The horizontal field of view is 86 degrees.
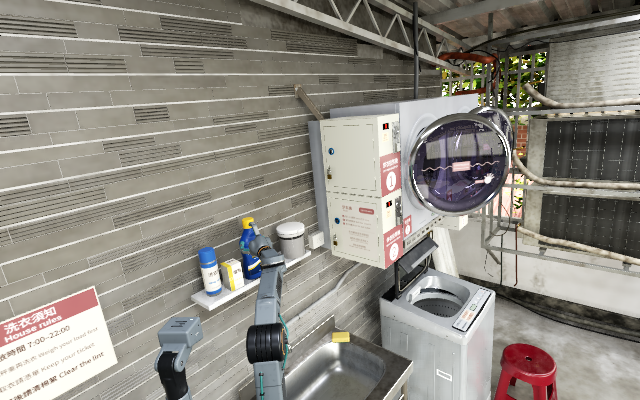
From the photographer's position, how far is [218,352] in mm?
1550

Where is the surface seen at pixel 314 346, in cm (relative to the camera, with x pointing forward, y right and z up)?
(200.9, -3.2, -86.4)

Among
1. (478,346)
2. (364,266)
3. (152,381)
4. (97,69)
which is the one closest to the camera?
(97,69)

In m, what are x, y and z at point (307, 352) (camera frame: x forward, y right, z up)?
(1.965, -0.072, -0.880)

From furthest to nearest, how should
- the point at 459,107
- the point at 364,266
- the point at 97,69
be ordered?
the point at 364,266 → the point at 459,107 → the point at 97,69

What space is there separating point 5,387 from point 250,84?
1333 millimetres

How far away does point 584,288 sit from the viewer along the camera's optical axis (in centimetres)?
319.0

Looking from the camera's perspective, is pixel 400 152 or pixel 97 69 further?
pixel 400 152

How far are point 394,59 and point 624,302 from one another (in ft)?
9.652

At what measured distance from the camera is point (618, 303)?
3047 mm

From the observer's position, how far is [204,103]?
1368mm

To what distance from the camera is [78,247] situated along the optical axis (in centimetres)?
109.6

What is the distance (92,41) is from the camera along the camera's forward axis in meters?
1.066

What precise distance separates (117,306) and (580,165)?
311.7 centimetres

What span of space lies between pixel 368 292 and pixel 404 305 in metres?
0.437

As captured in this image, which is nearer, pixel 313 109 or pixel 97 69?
pixel 97 69

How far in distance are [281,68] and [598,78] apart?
2299 mm

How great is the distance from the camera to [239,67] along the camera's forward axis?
1.472 m

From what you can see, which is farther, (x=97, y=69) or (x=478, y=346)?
(x=478, y=346)

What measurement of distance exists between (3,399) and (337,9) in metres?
2.055

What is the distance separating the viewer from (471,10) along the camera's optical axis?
244.4 cm

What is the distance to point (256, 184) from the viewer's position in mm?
1610

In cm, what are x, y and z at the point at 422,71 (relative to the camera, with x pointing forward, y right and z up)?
(275.5, 82.9, 103.9)
